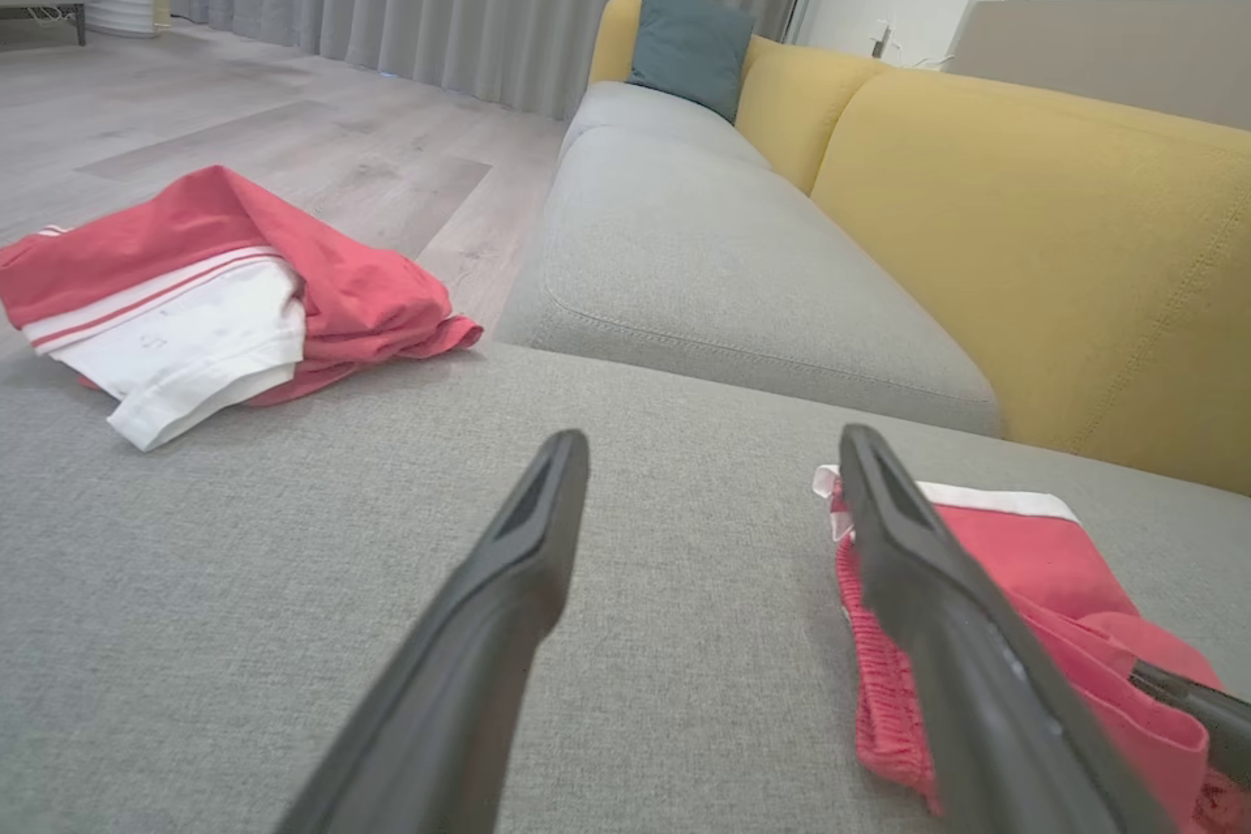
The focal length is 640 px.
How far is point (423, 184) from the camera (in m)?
1.841
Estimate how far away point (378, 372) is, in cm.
35.3
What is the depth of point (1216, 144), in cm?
63.4
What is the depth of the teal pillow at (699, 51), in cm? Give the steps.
True size ≈ 42.8 cm
Endpoints: (639, 28), (741, 68)
Size in the image = sqrt((741 - 639)^2 + (68 - 28)^2) = 110 px
Distance from the camera = focal length * true size / size in the image = 640 * 42.8 / 110 = 249.0 cm
